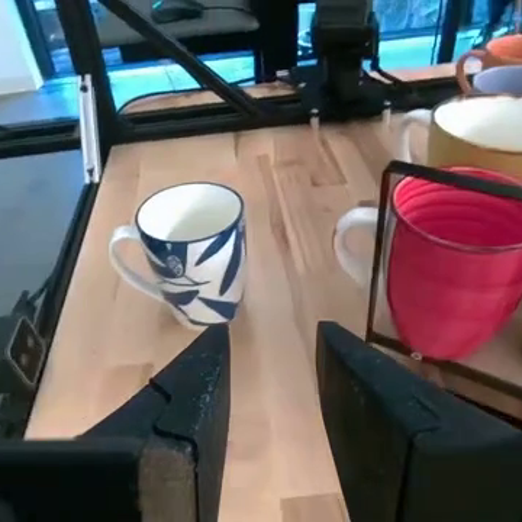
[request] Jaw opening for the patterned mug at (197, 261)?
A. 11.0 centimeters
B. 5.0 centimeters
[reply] A.
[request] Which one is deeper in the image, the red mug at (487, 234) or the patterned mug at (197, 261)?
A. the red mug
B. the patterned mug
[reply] B.
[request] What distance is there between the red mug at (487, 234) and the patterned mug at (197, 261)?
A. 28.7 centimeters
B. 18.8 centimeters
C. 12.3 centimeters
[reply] B.
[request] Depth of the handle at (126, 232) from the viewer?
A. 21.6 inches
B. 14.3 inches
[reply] B.
